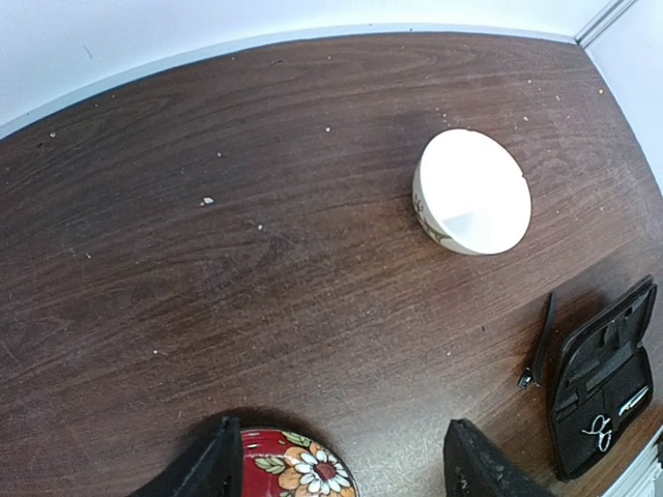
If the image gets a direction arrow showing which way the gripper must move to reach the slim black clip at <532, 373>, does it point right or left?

right

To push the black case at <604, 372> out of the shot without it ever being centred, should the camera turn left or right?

left

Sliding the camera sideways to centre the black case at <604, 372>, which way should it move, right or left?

right

